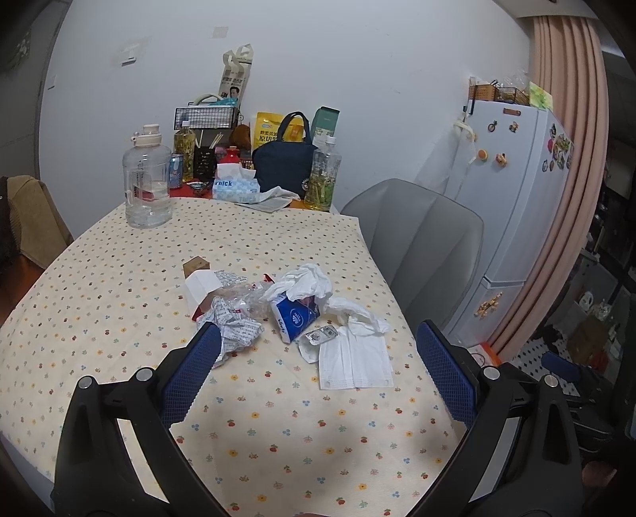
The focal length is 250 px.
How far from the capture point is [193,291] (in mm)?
283

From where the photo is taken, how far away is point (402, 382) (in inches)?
10.27

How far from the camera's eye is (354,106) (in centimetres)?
98.1

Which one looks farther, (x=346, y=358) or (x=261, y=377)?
(x=346, y=358)

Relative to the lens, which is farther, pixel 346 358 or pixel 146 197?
pixel 146 197

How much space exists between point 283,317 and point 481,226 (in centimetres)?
59.2

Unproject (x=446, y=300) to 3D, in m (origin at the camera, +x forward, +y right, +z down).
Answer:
(0.554, 0.329, 0.116)

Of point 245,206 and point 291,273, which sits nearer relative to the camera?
point 291,273

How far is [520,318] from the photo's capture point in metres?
1.040

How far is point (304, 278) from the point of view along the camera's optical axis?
298 mm

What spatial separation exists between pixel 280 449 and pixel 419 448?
144 millimetres

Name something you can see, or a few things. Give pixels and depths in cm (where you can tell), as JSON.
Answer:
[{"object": "navy bag", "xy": [288, 167], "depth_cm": 74.9}, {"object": "small white box", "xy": [201, 286], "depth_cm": 28.3}, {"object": "blue tissue pack", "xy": [293, 318], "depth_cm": 28.5}, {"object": "flowered cloth", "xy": [119, 286], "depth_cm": 28.6}, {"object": "tissue box", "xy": [234, 187], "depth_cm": 64.6}, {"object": "water jug", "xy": [147, 178]}]

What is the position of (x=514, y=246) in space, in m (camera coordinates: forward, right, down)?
(0.844, 0.896, -0.036)

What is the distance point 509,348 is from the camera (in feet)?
3.549

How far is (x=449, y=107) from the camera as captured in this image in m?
1.004

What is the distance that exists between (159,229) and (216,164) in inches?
20.86

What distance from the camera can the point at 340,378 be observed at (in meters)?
0.256

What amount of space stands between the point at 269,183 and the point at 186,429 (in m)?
0.721
